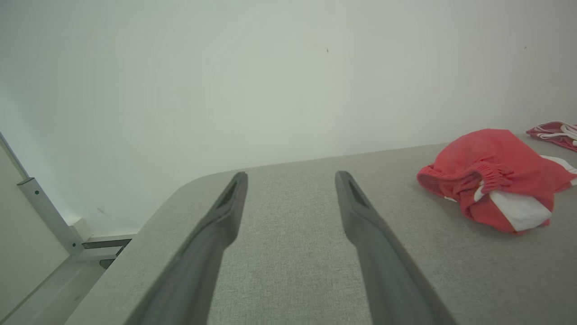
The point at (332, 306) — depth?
Roughly 21.7 cm.
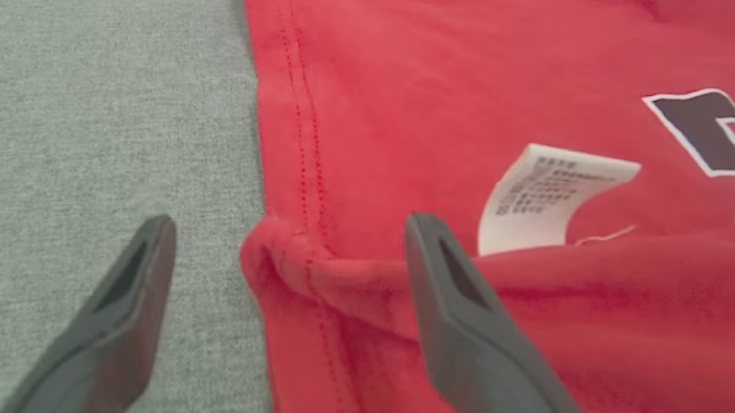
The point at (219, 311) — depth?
Roughly 14.0 cm.
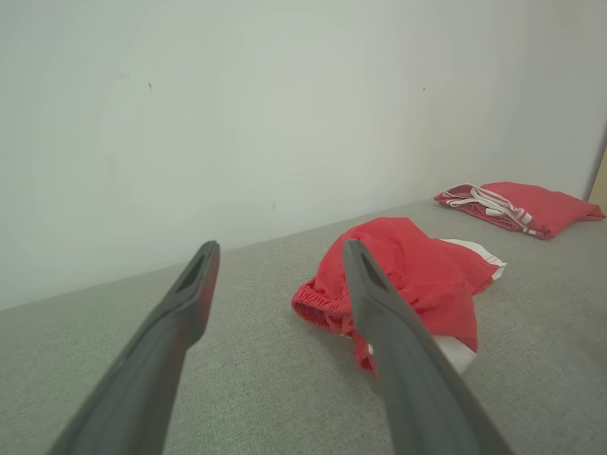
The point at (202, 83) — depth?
Roughly 51.5 cm.
